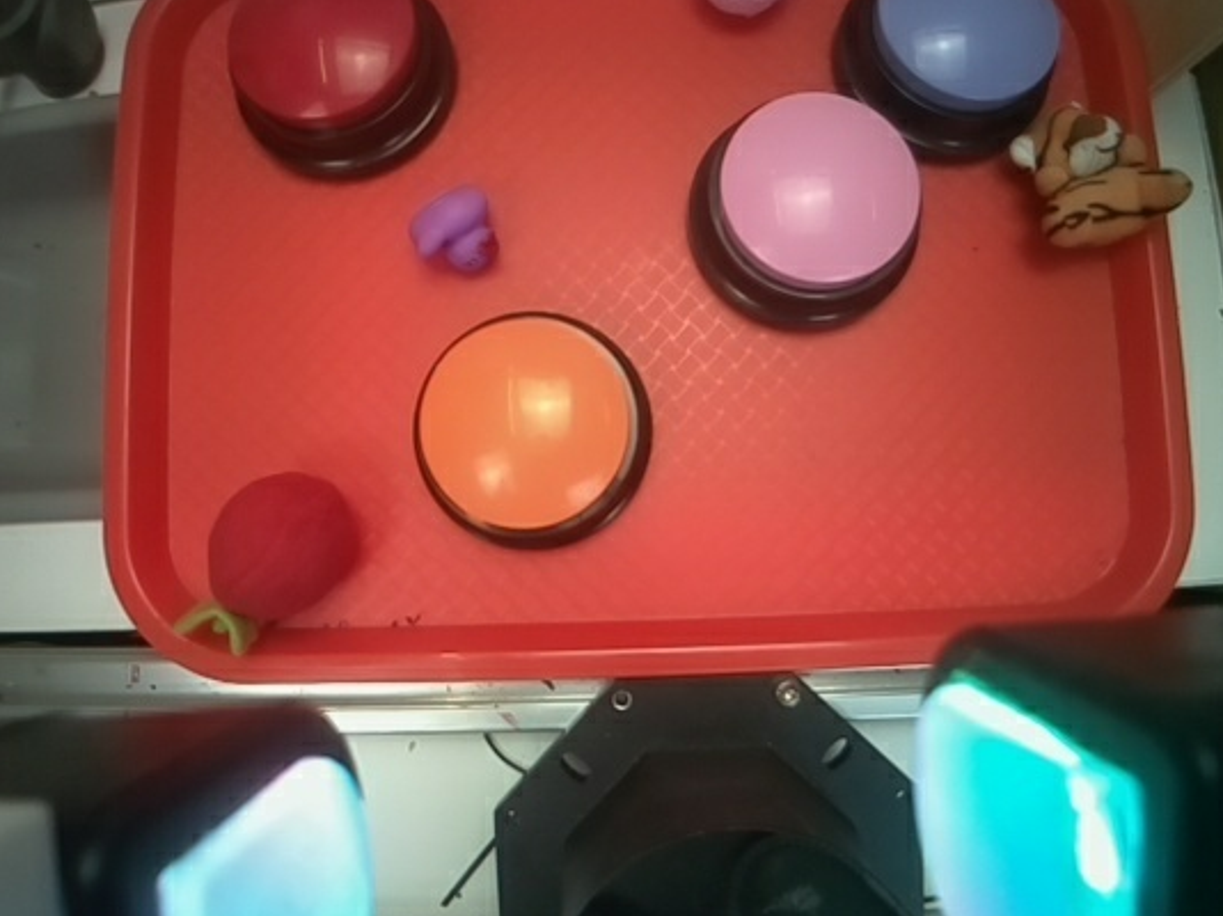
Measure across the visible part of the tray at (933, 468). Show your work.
Real span ≈ 40.4 cm
Edge pixels: (111, 299), (1173, 299)
Span in pixels = 1173 - 111 = 1062 px
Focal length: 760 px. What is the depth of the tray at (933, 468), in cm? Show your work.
Distance = focal length × real span / span in pixels = 760 × 40.4 / 1062 = 28.9 cm
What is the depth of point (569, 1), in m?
0.297
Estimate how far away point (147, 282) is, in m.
0.279
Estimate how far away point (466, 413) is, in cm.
25.3
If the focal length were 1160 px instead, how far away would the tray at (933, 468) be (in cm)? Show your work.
Distance = focal length × real span / span in pixels = 1160 × 40.4 / 1062 = 44.1 cm
